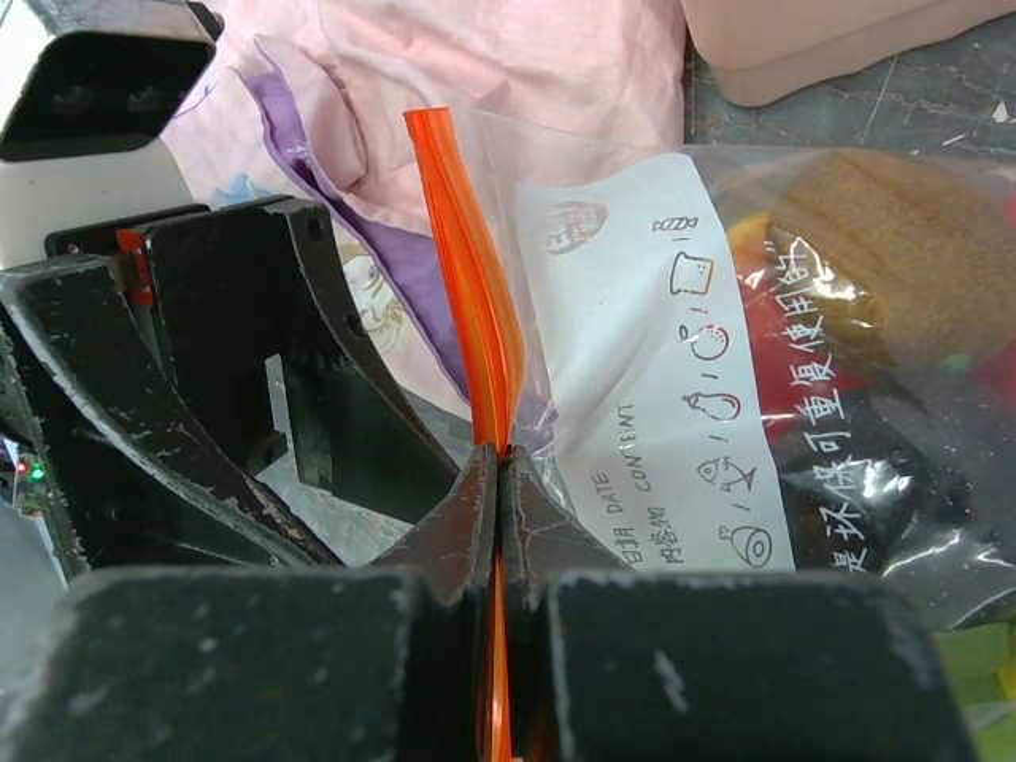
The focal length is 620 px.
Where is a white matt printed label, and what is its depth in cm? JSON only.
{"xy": [664, 461], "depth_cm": 14.3}
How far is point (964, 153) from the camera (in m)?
0.239
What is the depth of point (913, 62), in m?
0.253
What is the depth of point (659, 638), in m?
0.032
